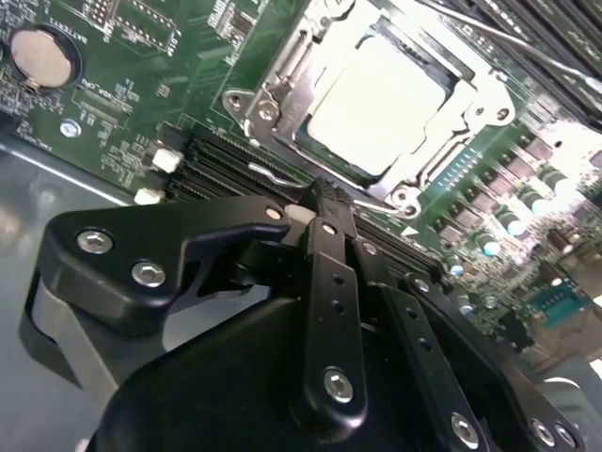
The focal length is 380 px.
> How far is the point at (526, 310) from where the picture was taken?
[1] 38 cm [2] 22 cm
[2] 22 cm
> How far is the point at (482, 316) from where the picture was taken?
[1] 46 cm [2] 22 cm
[2] 22 cm
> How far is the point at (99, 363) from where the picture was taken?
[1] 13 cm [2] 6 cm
[2] 6 cm
